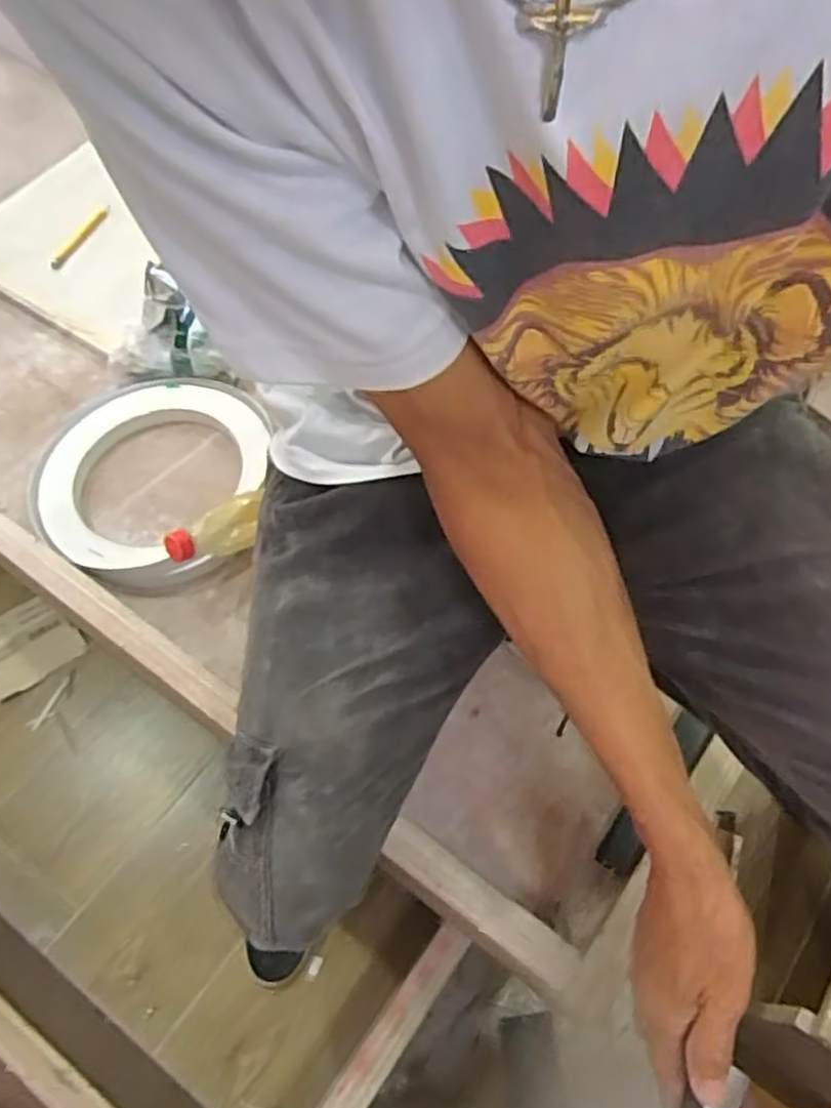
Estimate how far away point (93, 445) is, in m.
0.79
